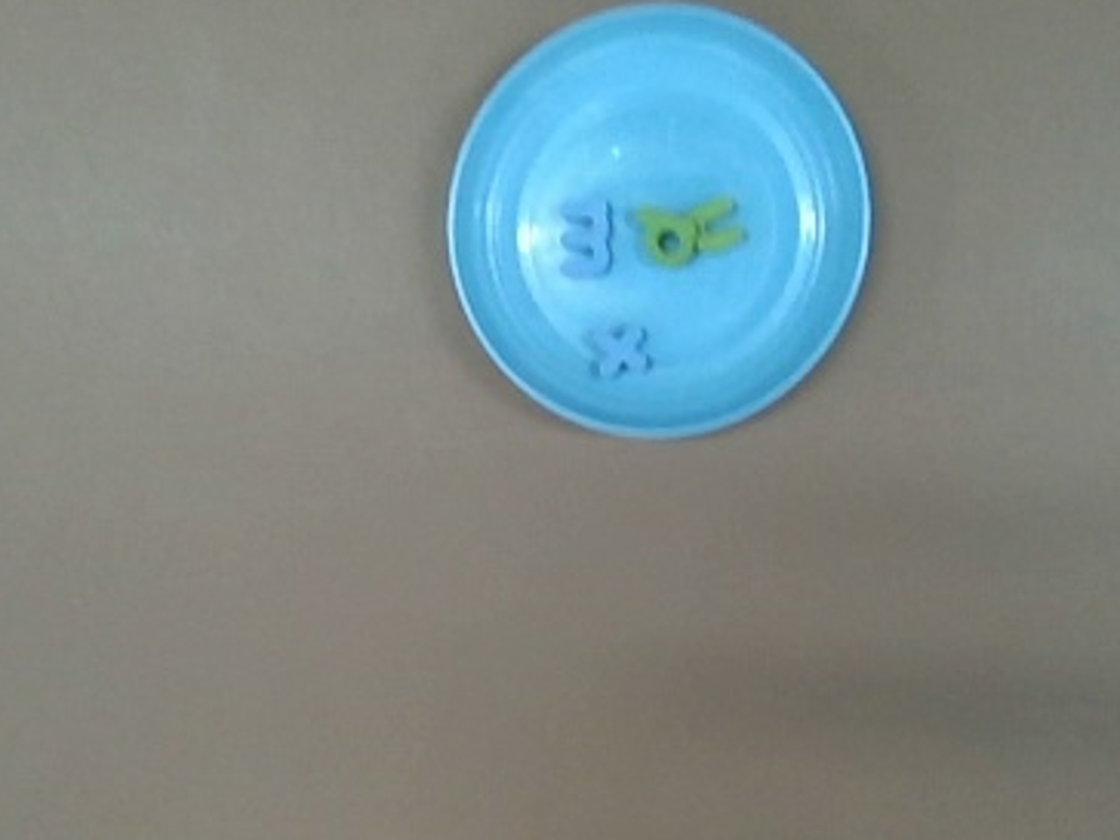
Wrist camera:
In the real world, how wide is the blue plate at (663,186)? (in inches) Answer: 7.8 inches
